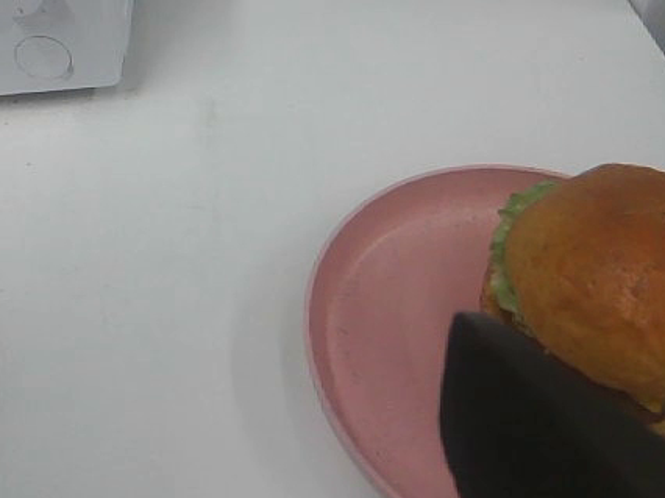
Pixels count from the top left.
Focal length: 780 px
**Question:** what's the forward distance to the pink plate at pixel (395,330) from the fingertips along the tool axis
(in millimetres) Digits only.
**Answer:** 230

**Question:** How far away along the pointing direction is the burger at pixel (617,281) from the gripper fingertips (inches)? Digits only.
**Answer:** 5.8

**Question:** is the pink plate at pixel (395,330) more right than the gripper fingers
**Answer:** Yes

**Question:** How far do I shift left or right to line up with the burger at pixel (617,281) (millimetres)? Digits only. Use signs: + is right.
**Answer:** 145

